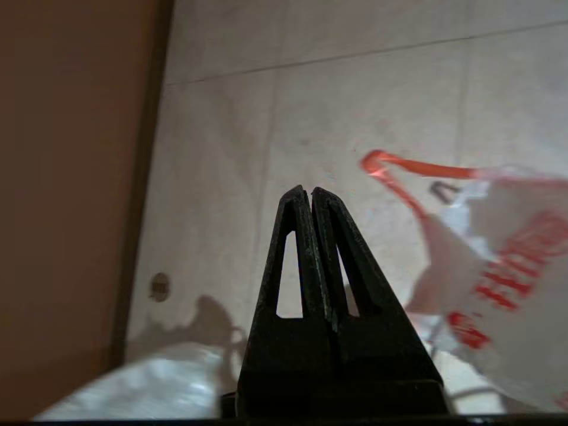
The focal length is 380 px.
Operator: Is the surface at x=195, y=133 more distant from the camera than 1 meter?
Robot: no
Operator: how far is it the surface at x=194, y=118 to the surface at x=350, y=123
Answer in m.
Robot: The distance is about 0.325 meters.
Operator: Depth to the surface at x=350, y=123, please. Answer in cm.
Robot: It's roughly 55.3 centimeters from the lens.
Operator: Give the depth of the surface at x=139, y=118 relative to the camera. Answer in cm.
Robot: Estimated at 75.9 centimeters.
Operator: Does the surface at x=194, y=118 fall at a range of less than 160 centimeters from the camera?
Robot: yes
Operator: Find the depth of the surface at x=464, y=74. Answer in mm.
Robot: I'd estimate 473 millimeters.
